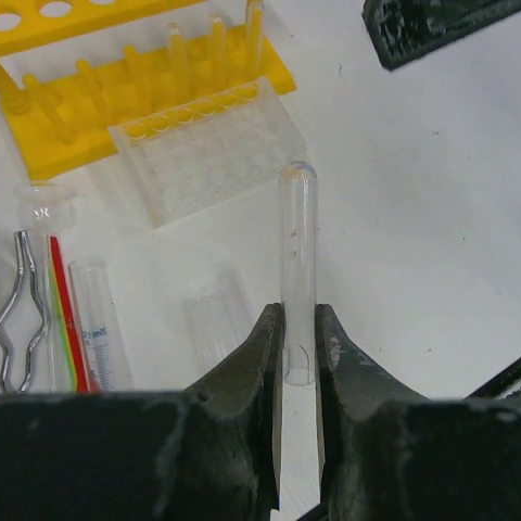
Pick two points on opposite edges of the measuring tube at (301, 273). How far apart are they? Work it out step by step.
Physical size: about 1.1 cm
Endpoints: (281, 273), (315, 273)
Apparent size = 315 - 281 = 34 px
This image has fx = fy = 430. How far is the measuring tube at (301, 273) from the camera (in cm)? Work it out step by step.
Depth = focal length * physical size / apparent size = 430 * 1.1 / 34 = 13.9 cm
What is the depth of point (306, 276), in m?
0.135
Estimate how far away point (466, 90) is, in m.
0.430
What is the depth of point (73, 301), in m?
0.299
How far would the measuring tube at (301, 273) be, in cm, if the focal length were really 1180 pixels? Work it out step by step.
Depth = focal length * physical size / apparent size = 1180 * 1.1 / 34 = 38.2 cm
